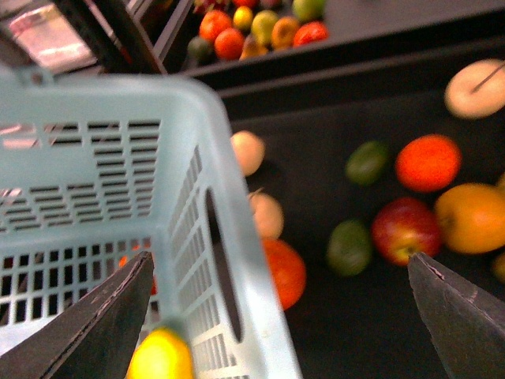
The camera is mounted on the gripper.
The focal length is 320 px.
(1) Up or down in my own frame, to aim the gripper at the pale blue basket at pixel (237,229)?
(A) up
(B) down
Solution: (B) down
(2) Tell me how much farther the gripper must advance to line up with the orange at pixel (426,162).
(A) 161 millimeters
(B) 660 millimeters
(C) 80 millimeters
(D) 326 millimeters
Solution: (D) 326 millimeters
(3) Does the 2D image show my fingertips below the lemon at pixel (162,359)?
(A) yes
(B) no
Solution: (B) no
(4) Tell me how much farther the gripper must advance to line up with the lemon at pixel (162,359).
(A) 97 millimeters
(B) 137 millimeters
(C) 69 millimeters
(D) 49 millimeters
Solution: (A) 97 millimeters
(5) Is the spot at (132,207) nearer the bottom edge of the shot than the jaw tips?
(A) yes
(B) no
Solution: (B) no
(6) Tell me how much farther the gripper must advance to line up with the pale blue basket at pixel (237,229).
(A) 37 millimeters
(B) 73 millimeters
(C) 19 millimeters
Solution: (B) 73 millimeters
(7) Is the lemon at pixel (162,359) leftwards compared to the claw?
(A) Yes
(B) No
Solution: (A) Yes
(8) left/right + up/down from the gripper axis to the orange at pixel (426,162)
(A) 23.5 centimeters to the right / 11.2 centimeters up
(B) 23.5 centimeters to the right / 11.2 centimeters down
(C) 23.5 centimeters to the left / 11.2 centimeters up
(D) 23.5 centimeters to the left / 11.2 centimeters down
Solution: (B) 23.5 centimeters to the right / 11.2 centimeters down
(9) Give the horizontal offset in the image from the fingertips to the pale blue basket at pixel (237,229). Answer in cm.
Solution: 1.7 centimeters to the left
